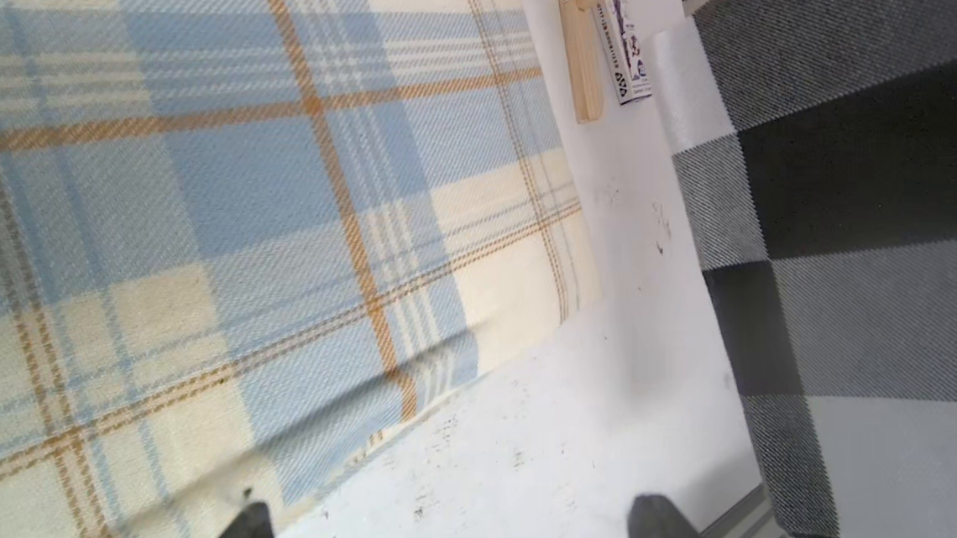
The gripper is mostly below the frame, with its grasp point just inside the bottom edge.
**Question:** Is my end effector aligned on the cream-and-blue plaid fringed scarf at (121, 198) inside 5 cm?
**Answer:** no

**Question:** Estimate how much forward motion is left before the fingertips draw even with the cream-and-blue plaid fringed scarf at (121, 198). I need it in cm.
**Answer:** 12.5 cm

